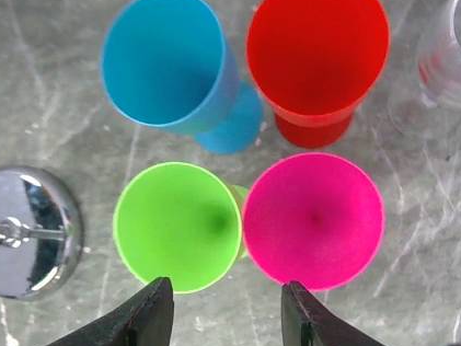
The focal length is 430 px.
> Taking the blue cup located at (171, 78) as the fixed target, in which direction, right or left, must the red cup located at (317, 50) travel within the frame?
left
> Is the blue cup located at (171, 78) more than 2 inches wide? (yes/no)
yes
